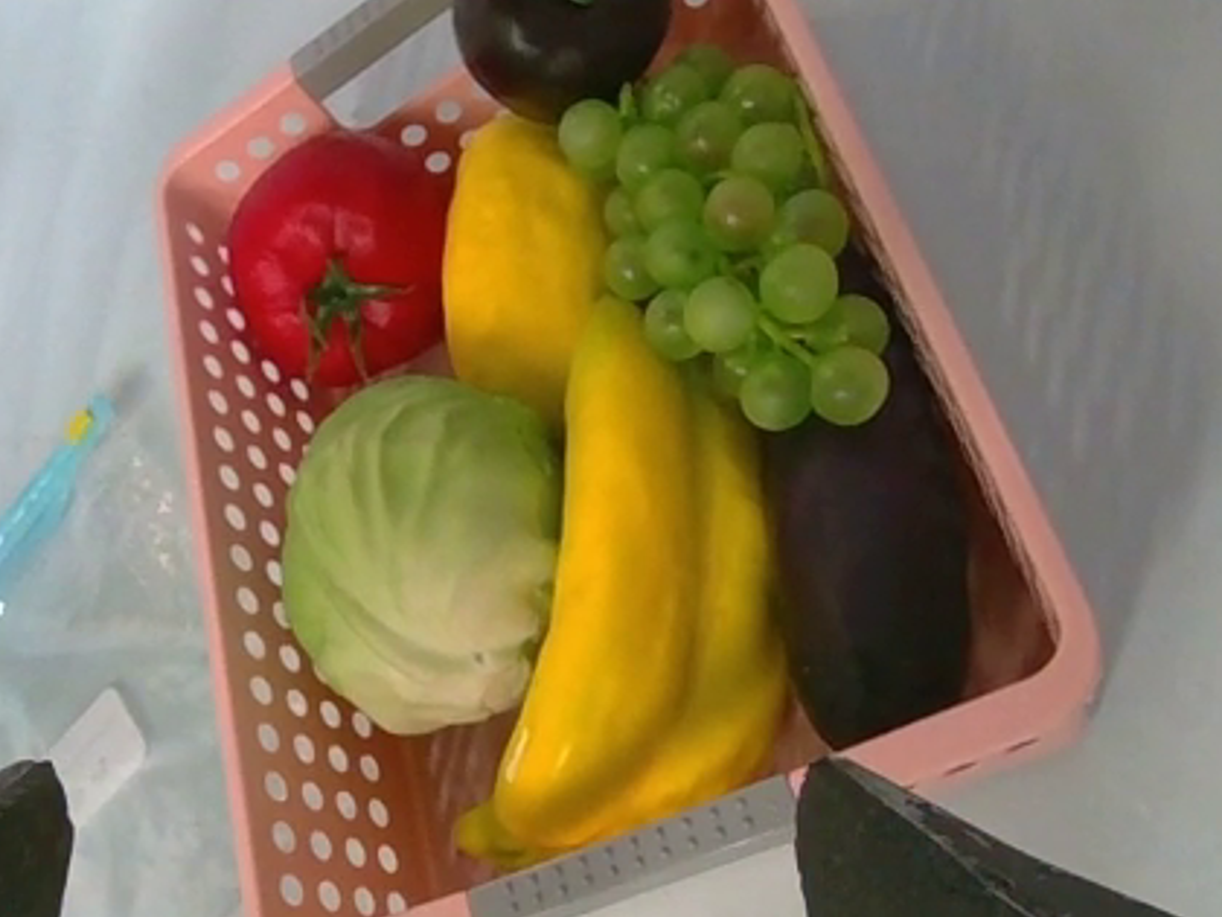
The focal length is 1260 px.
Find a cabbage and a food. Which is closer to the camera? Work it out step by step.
Cabbage: at (429, 478), depth: about 32.4 cm
Food: at (344, 216), depth: about 39.9 cm
Compare the depths: 32.4 < 39.9
Answer: cabbage
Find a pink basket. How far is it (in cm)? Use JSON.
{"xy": [350, 819], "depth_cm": 36.8}
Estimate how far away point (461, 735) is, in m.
0.40
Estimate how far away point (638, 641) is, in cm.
30.5
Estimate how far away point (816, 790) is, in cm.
14.2
